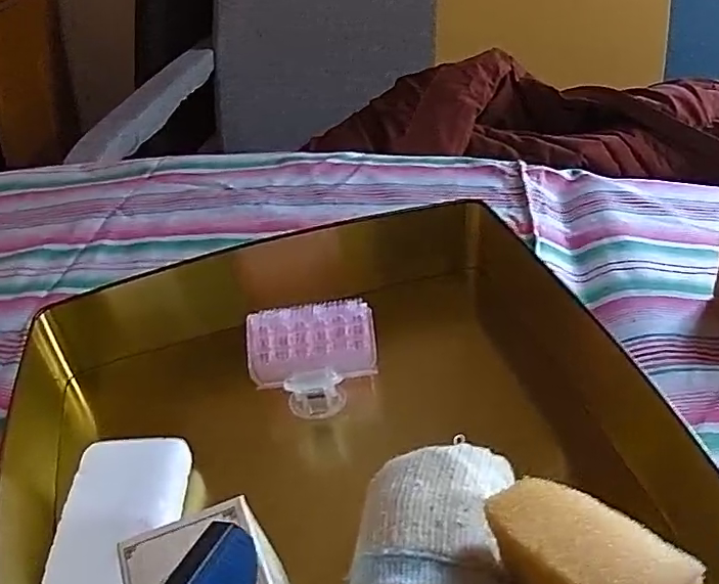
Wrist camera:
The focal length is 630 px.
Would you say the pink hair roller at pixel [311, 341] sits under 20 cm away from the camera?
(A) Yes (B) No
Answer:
(B)
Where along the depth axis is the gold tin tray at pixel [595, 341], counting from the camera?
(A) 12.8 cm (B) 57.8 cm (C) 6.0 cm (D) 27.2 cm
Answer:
(D)
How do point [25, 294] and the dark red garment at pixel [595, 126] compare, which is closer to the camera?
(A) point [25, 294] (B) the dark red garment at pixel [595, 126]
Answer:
(A)
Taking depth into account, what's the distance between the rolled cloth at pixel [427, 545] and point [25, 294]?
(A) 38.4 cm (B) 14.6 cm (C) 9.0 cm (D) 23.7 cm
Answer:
(A)
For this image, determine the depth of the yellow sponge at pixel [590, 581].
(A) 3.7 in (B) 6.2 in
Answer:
(B)
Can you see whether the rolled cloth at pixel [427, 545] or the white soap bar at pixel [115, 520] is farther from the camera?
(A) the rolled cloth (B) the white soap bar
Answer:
(B)
